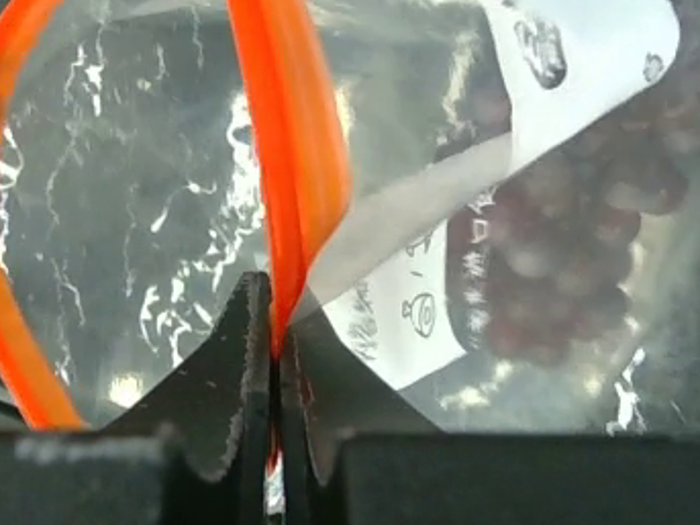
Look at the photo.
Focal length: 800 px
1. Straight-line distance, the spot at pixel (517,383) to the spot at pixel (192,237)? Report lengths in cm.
17.5 cm.
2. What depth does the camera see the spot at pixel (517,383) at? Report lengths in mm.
382 mm.
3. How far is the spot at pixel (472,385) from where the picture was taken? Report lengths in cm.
39.0 cm.
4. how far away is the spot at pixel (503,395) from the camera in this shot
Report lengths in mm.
386 mm.
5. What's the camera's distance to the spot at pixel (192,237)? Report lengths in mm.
414 mm.
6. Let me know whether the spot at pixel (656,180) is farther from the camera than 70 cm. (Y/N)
N.
